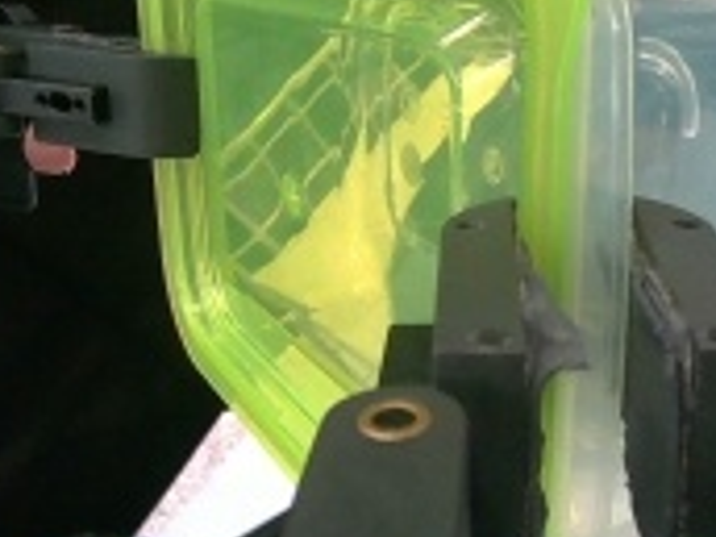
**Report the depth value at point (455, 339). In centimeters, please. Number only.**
7.5

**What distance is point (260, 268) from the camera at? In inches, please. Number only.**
8.7

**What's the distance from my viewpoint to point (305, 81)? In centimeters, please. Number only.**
19.2

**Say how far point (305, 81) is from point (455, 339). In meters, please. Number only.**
0.127

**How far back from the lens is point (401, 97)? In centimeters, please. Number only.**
17.0

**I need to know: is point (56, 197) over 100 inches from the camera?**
no

